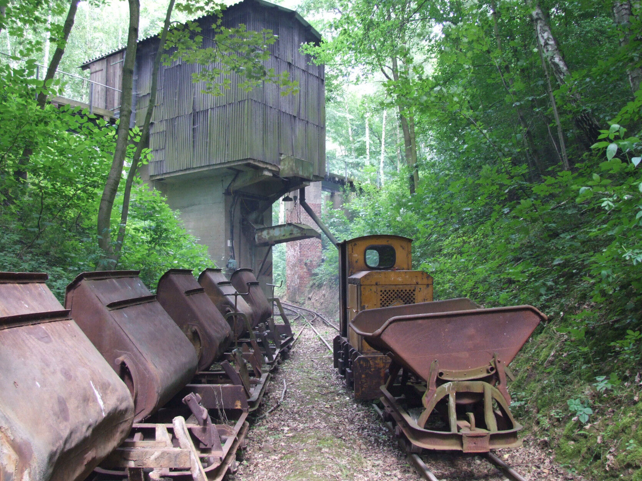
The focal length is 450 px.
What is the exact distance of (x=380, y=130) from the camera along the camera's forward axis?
34612 millimetres

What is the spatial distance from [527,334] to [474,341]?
53 centimetres

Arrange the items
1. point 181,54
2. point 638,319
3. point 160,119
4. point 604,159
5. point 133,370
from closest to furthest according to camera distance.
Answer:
point 133,370
point 638,319
point 604,159
point 181,54
point 160,119

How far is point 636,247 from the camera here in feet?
13.8

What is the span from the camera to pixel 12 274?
9.53 feet

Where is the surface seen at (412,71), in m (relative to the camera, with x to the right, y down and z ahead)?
(1.57, -2.91, 7.73)

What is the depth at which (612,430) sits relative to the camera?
389 cm

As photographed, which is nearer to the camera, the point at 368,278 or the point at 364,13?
the point at 368,278

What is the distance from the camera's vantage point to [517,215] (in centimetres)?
604

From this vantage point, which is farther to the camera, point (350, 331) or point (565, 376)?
point (350, 331)

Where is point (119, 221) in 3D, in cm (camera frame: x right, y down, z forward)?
(-424, -41, 940)

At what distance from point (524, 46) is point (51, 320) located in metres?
9.95

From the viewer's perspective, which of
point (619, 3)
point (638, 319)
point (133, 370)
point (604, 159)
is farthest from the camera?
point (604, 159)

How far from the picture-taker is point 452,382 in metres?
4.06

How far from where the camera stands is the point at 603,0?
646 centimetres

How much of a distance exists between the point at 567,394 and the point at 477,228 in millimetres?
5429

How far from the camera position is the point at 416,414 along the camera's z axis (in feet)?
16.7

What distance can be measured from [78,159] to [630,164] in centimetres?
808

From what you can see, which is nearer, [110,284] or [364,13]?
[110,284]

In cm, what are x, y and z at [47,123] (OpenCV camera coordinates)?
(-446, -191, 725)

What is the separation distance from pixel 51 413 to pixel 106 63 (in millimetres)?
19870

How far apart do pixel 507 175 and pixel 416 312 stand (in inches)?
92.6

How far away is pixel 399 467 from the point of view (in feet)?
14.3
